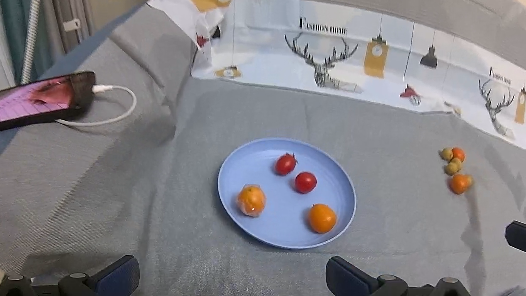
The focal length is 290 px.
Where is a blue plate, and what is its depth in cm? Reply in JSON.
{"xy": [281, 234], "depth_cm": 35.9}
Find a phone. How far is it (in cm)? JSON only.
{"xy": [38, 101], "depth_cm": 25.0}
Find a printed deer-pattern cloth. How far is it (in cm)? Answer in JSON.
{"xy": [359, 51], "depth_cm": 62.9}
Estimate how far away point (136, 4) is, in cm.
77.7
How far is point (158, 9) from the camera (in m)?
0.450
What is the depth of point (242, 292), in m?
0.313
